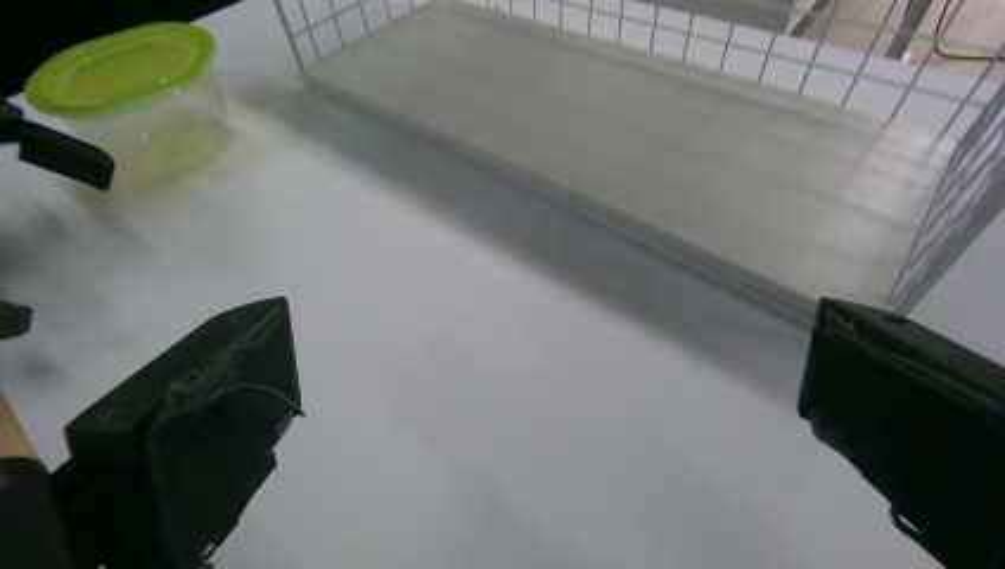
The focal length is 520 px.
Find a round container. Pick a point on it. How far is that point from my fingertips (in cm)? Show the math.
Where the fingertips would meet: pixel (542, 314), depth ~ 11.2 cm
Round container: pixel (131, 86), depth ~ 29.0 cm
Forward = object depth - fingertip depth = 29.0 - 11.2 = 17.8 cm
Right of the fingertips ~ -21.8 cm
Down from the fingertips ~ -11.8 cm
Distance = sqrt(forward**2 + right**2 + down**2) = sqrt(17.8**2 + (-21.8)**2 + (-11.8)**2) = 30.5 cm
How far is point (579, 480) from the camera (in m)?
0.19
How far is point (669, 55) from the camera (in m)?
0.38
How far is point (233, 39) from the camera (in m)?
0.45
